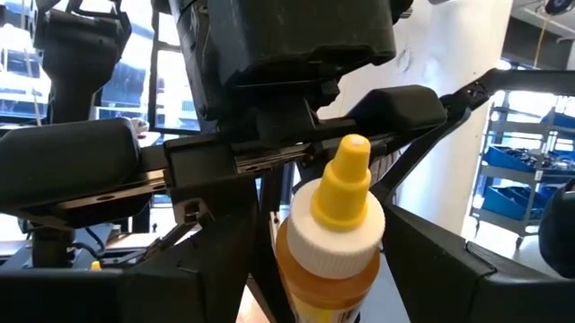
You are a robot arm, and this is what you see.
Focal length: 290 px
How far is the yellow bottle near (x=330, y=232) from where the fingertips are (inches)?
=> Roughly 1.2 inches.
